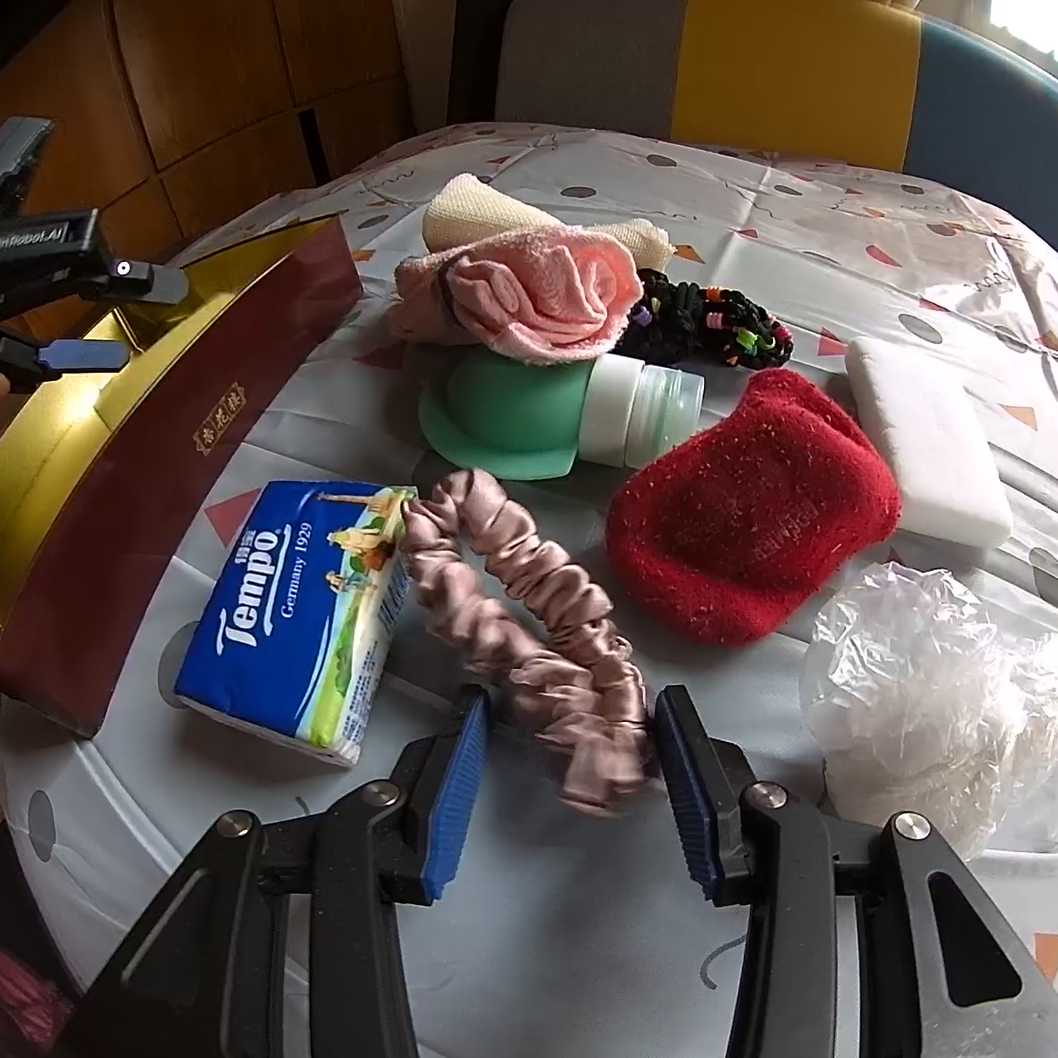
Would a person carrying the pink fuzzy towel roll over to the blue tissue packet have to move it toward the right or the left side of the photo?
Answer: left
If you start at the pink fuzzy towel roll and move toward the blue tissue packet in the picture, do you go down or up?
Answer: down
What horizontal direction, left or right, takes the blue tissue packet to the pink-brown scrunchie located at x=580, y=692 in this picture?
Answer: right
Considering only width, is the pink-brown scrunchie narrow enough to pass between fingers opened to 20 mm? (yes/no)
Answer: no
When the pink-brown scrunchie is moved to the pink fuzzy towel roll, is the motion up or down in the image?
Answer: up
